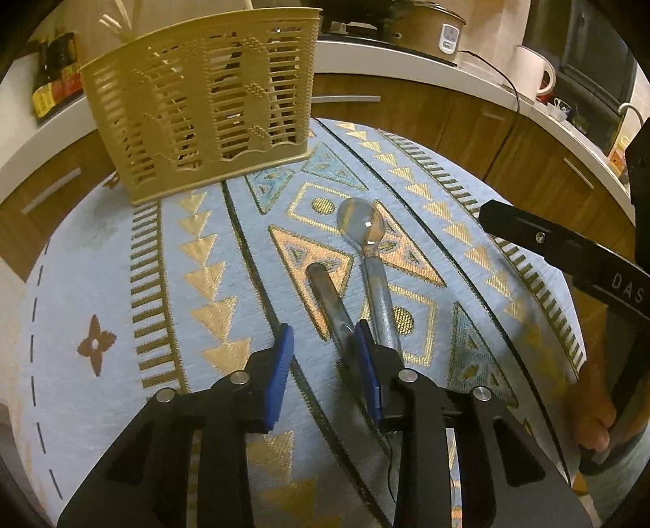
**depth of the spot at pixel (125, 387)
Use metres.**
0.100 metres

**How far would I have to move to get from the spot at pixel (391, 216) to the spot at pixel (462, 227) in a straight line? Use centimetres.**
6.8 centimetres

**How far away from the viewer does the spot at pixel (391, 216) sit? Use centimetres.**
18.7 centimetres

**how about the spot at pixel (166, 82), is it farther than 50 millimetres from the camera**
yes

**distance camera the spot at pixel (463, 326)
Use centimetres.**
14.0 centimetres

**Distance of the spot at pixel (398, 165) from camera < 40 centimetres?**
yes

